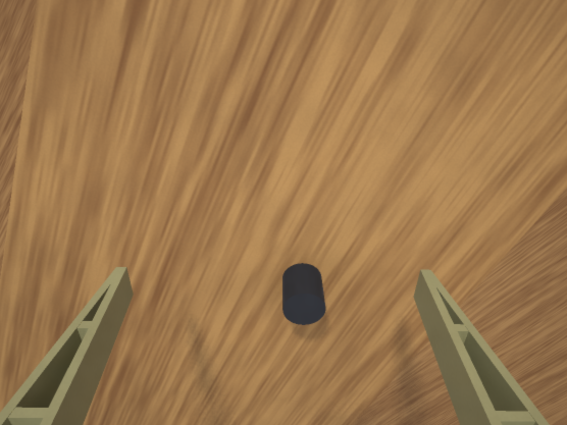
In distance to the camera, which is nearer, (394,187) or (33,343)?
(394,187)

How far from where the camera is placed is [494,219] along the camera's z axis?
0.200 metres

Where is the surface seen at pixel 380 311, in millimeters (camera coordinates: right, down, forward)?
(53, 54, 230)

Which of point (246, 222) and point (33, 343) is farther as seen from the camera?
point (33, 343)

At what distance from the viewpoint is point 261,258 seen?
0.210 meters

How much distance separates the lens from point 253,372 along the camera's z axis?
0.842 feet

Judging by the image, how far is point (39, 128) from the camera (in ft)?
0.568

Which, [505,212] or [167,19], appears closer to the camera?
[167,19]

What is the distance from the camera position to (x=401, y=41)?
157 millimetres

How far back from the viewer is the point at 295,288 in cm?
19.7

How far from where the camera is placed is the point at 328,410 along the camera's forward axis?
277mm

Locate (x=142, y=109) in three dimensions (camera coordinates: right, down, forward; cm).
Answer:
(-5.8, -4.2, 16.9)

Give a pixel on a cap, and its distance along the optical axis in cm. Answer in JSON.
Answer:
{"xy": [303, 295], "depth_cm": 19.4}

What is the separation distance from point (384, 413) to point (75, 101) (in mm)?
261

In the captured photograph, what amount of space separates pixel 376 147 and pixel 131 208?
0.380 feet

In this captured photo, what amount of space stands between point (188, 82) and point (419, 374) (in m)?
0.218

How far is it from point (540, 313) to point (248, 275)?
16.3 cm

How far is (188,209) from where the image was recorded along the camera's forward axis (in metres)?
0.195
